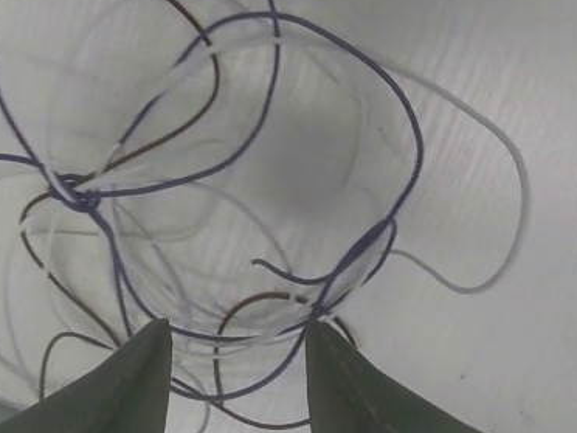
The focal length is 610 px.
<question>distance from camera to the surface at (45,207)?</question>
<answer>9.6in.</answer>
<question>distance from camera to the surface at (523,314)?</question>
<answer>9.5in.</answer>
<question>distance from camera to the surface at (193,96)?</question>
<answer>9.1in.</answer>
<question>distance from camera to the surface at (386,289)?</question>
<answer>9.6in.</answer>
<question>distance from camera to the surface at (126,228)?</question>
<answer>9.6in.</answer>
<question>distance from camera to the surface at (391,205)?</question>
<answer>9.3in.</answer>
